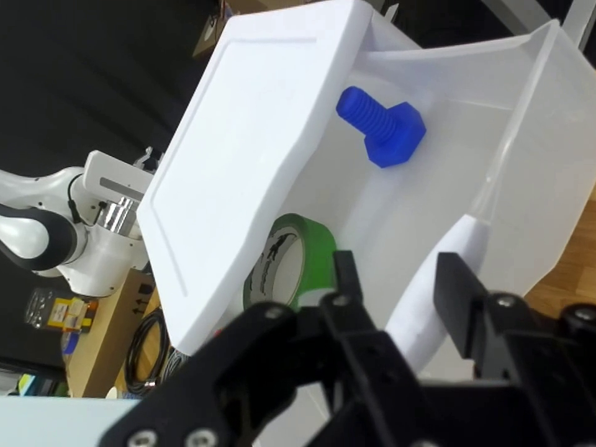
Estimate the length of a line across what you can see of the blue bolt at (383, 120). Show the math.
Real size ≈ 6.5 cm
Edges: (361, 88), (409, 158)
Apparent size = √((409 - 361)² + (158 - 88)²) = 85 px
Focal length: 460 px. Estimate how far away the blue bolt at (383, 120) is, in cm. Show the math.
Depth = focal length · real size / apparent size = 460 · 6.5 / 85 = 35.2 cm
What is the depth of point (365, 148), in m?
0.354
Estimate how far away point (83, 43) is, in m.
1.899
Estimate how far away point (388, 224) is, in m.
0.349
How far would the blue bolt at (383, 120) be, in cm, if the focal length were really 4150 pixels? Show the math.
Depth = focal length · real size / apparent size = 4150 · 6.5 / 85 = 317.4 cm
